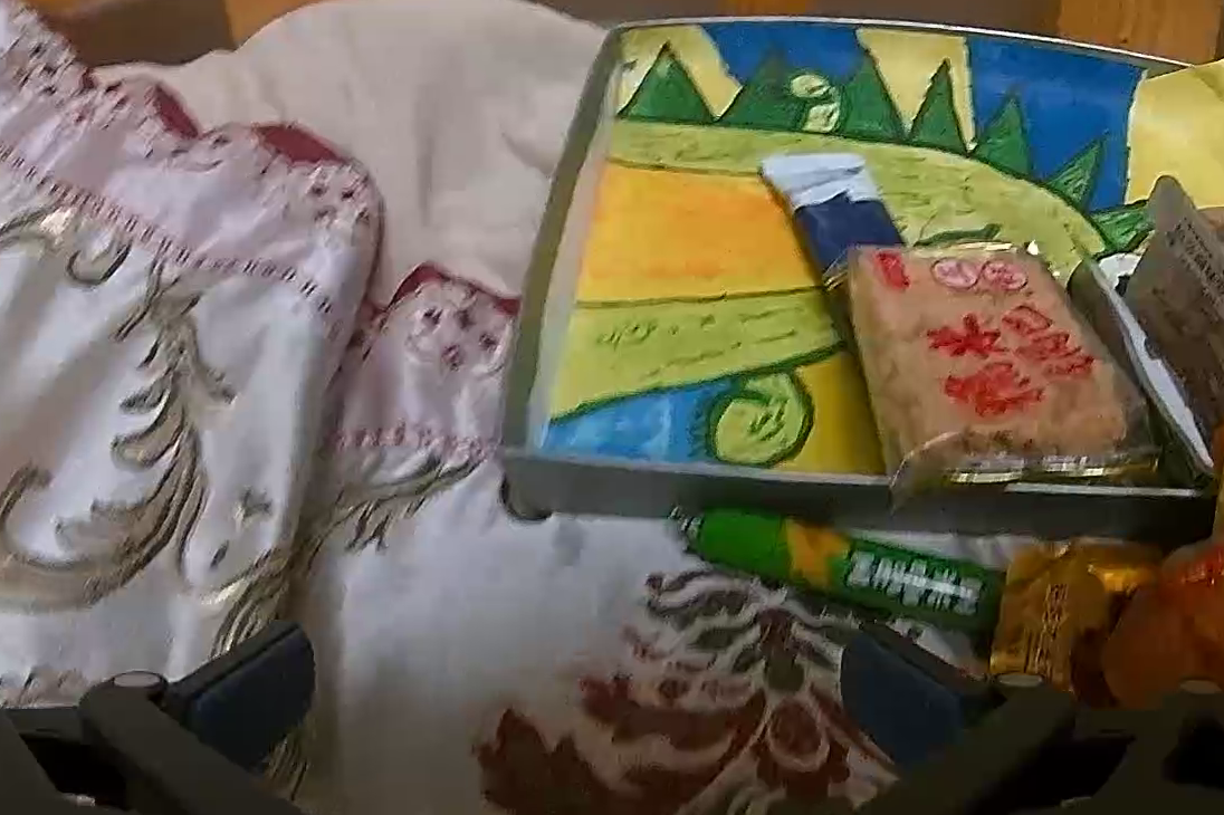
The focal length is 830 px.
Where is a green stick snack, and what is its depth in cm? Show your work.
Position in the image: (852, 565)
Edge pixels: (829, 600), (844, 532)
Apparent span = √((844 − 829)² + (600 − 532)²) = 70 px
Real span ≈ 1.9 cm
Distance from the camera = focal length × real span ÷ apparent span = 830 × 1.9 ÷ 70 = 22.5 cm
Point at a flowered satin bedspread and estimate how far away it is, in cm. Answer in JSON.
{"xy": [15, 347], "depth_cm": 25.0}
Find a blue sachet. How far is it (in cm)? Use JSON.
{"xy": [841, 208], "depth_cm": 30.8}
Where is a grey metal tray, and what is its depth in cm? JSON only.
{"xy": [796, 487], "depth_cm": 21.7}
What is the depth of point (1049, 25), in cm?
36.6
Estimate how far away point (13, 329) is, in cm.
25.3
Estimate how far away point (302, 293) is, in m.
0.271
